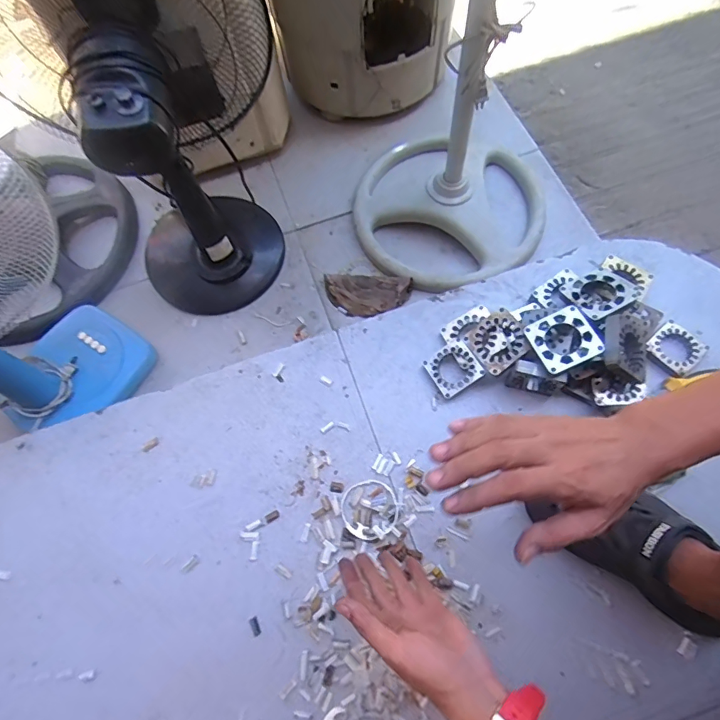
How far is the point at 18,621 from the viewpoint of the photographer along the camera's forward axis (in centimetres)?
59.3

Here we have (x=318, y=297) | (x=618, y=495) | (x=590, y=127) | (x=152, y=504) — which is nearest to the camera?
(x=618, y=495)

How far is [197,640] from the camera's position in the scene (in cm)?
57.3

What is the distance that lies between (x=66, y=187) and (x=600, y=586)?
1.319 m

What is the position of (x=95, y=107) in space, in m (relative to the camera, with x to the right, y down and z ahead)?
(-0.318, -0.303, 0.552)

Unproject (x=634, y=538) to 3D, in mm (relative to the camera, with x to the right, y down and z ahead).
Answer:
(294, 191, 492)

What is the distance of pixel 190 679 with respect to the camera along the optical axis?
558 mm

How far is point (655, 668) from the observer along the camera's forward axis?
530mm

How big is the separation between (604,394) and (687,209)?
690 millimetres

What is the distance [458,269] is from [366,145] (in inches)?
16.16

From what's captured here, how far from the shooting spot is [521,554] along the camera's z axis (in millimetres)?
309

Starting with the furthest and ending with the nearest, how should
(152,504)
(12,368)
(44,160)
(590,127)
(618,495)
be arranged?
(590,127)
(44,160)
(12,368)
(152,504)
(618,495)

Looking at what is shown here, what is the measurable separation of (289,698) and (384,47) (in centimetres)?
146.4

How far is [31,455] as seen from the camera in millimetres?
667

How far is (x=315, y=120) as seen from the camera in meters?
1.169

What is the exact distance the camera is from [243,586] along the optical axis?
1.931 ft

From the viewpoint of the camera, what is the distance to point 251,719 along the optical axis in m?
0.538

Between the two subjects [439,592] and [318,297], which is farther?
[318,297]

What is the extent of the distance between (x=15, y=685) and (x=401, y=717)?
470 millimetres

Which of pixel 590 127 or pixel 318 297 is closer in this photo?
pixel 318 297

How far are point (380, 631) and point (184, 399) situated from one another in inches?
17.27

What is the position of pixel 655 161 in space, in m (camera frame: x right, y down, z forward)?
(0.771, -0.519, 1.201)

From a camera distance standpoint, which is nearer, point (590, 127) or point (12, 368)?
point (12, 368)
